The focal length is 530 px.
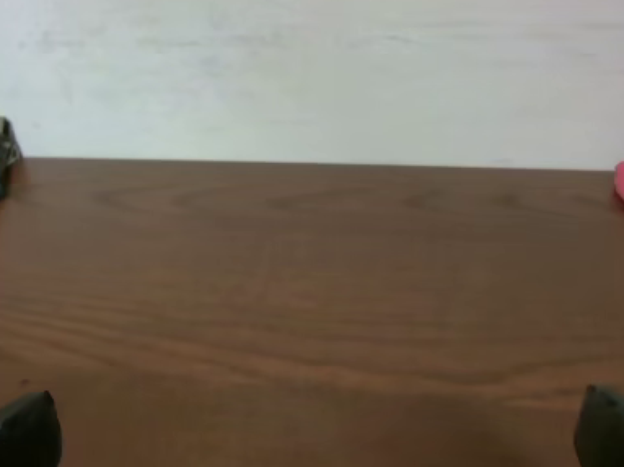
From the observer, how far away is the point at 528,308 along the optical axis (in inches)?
14.86

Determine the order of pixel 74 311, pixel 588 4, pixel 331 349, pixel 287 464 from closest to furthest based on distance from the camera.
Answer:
1. pixel 287 464
2. pixel 331 349
3. pixel 74 311
4. pixel 588 4

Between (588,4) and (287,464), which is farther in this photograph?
(588,4)

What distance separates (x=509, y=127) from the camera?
1.790 feet

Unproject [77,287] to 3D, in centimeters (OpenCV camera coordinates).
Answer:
(-18.8, 4.3, 42.1)

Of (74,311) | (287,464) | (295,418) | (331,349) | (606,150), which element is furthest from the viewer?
(606,150)

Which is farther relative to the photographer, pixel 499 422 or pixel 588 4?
pixel 588 4

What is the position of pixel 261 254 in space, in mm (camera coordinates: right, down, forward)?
(-43, 18, 453)

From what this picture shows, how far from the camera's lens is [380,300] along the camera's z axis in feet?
1.291

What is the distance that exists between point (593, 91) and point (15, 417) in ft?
1.836

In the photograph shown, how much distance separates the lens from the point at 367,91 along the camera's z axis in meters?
0.545

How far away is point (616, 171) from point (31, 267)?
56.3 cm

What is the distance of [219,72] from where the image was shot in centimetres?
56.4

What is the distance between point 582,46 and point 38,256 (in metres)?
0.532

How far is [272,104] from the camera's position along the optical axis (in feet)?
1.875

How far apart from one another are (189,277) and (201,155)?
0.236m

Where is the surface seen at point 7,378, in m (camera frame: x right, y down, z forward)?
(-0.196, 0.093, 0.337)

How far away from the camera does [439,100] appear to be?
1.771 feet

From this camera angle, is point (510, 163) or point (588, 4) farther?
point (510, 163)

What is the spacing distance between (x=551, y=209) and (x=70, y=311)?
43.2 centimetres

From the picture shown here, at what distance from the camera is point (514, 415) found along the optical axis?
0.975ft

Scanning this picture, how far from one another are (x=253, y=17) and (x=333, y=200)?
0.654 feet

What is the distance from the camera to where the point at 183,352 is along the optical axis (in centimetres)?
35.2
